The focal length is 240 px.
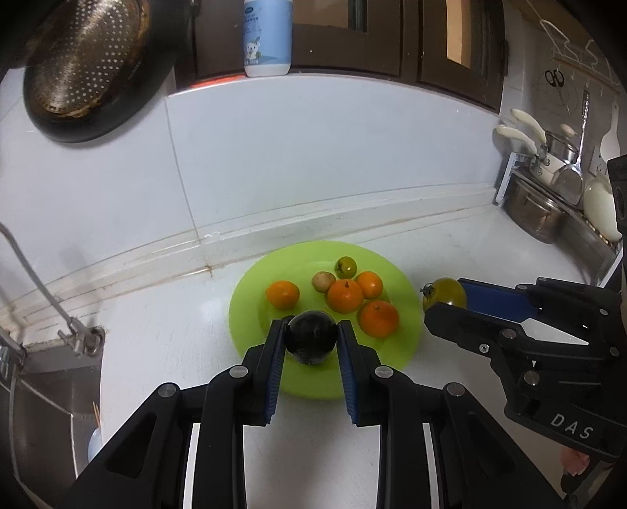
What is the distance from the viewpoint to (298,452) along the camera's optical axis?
6.45 inches

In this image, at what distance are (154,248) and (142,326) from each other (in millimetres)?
110

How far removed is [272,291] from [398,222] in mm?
277

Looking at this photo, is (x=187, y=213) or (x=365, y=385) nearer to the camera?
(x=365, y=385)

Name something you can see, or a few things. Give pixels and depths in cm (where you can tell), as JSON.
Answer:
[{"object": "dark round fruit", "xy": [311, 342], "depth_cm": 10.5}, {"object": "small green fruit", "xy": [345, 267], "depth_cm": 29.5}, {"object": "blue bottle", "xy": [267, 37]}, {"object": "lime-green plate", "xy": [396, 269], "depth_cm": 29.9}, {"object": "green tomato", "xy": [444, 294], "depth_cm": 11.2}]

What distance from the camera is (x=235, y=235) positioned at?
1.049 feet

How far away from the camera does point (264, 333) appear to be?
24.6 cm

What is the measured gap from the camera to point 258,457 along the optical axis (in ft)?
0.518

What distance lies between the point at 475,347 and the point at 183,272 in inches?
13.83

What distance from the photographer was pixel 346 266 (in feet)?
0.970

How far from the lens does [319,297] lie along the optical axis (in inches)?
11.38

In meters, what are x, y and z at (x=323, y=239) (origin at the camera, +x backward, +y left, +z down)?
(-0.378, -0.020, -0.043)

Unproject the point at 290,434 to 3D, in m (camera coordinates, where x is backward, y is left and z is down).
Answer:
(-0.177, 0.018, 0.151)

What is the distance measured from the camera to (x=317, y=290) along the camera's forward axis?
28.4 centimetres

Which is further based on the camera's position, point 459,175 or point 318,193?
point 459,175

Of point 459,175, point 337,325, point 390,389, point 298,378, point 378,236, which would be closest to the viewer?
point 390,389

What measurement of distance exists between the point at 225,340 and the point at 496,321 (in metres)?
0.252

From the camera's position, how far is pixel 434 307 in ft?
0.350
